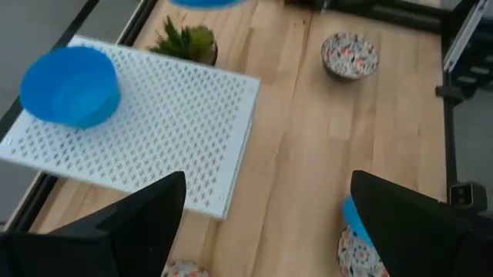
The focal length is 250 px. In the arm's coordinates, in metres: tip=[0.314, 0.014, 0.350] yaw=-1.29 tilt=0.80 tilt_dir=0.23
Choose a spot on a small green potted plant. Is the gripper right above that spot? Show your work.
Small green potted plant: at (186, 41)
Spot straight below the gripper: (244, 241)
Error right in the image ≈ -0.113 m
Error up in the image ≈ 0.338 m
Image right, in the arm's axes = (cos(yaw), sin(yaw)) = (cos(-1.29), sin(-1.29)) = (0.277, -0.961)
Image up, in the arm's axes = (-sin(yaw), cos(yaw)) = (0.961, 0.277)
Move = error right × image right + error up × image up = -0.113 × (0.277, -0.961) + 0.338 × (0.961, 0.277) = (0.294, 0.202) m
Target = tip + move = (0.314, 0.014) + (0.294, 0.202) = (0.608, 0.216) m
Distance to move = √(0.294² + 0.202²) = 0.357 m
Lined up (within 0.02 m)? 0.357 ≥ 0.02, so no
